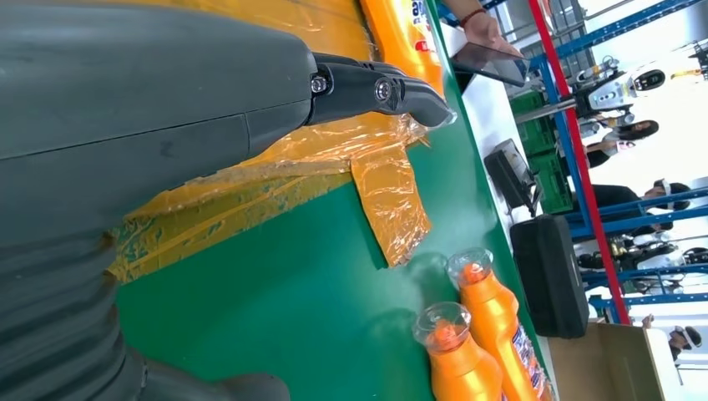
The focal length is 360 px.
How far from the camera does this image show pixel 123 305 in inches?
7.38

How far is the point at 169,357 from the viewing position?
19.8 cm

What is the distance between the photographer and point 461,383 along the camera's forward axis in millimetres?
387
